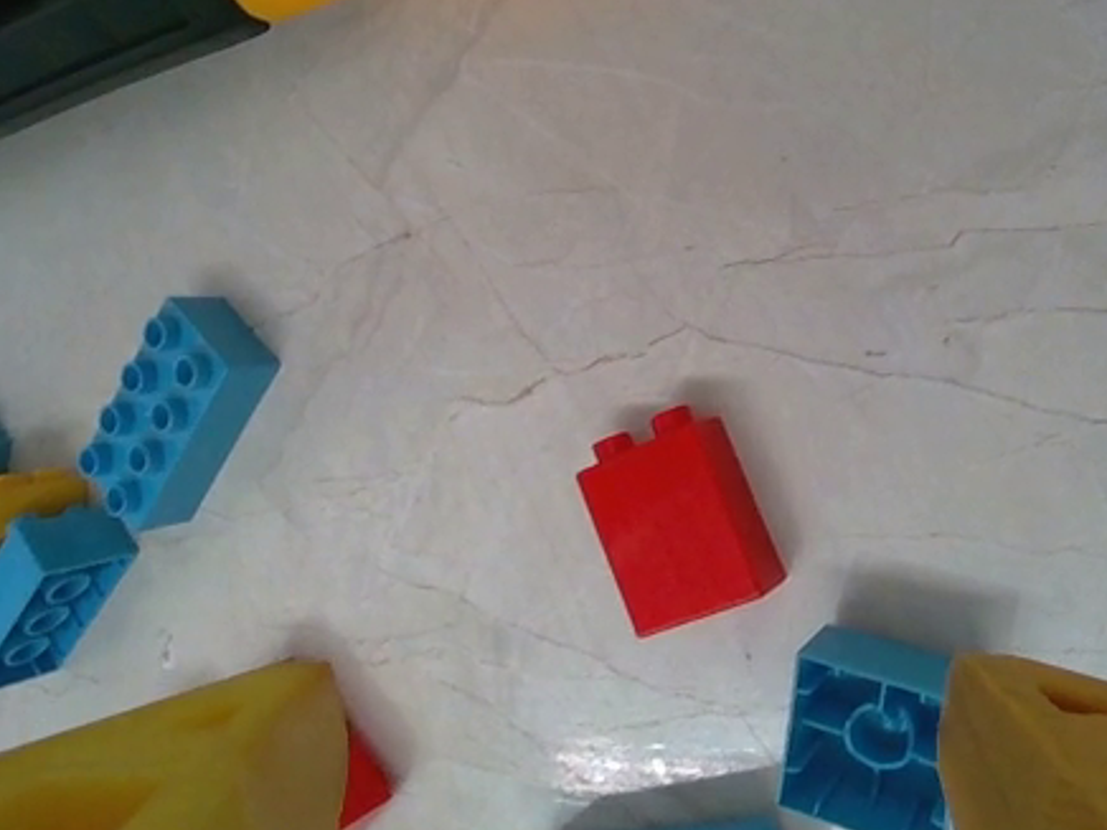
Prompt: how wide the red studded plastic brick at x=679, y=521 is?
Response: 3.4 cm

Prompt: Quick one: depth of the red studded plastic brick at x=679, y=521?
Response: 20.9 cm

Prompt: How much is the distance from the table at x=1042, y=107 to the red studded plastic brick at x=679, y=521?
Response: 10.8 cm

